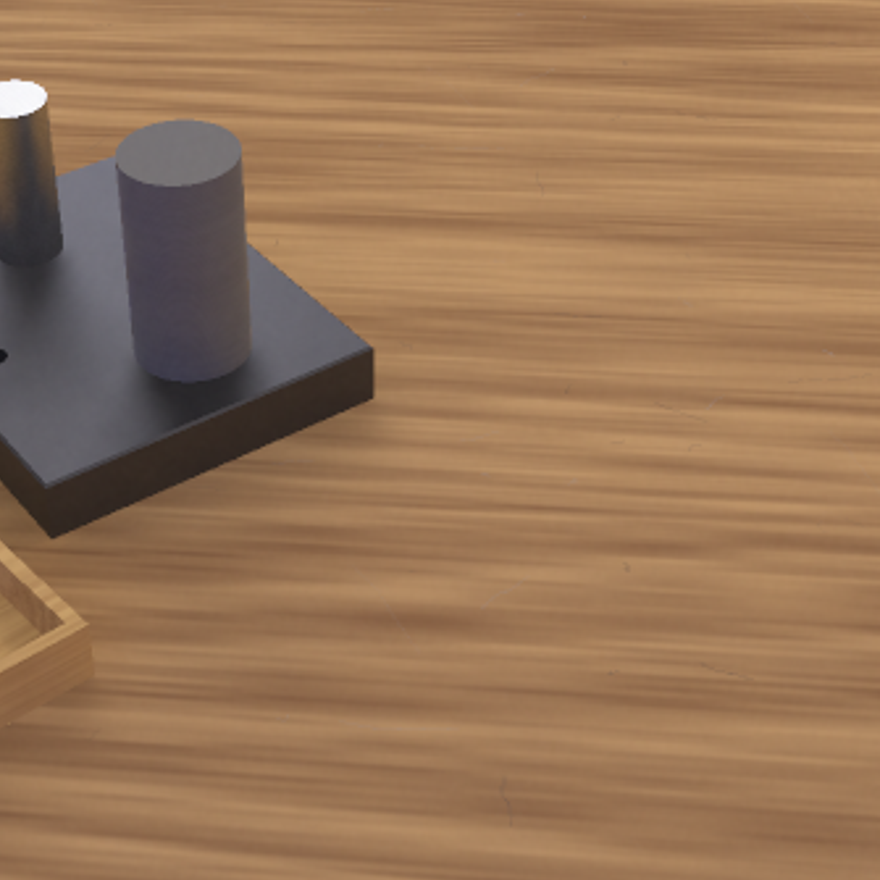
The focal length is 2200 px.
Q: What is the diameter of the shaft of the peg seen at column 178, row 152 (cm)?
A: 2.0
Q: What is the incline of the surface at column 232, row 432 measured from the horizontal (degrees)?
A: 90
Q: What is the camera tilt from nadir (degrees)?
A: 51
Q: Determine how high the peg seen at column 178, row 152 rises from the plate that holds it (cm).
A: 3.9
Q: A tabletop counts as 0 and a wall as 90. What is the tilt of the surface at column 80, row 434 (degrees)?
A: 0
